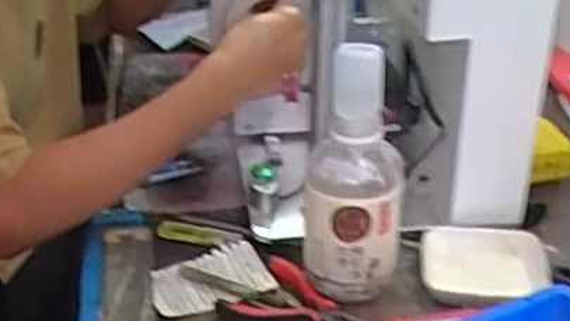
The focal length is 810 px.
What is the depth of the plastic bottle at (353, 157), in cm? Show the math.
Opposite edges: (366, 43), (343, 302)
Real size ≈ 20.3 cm
Apparent size = sqrt((366 - 343)^2 + (302 - 43)^2) = 260 px
Depth = focal length * real size / apparent size = 810 * 20.3 / 260 = 63.2 cm
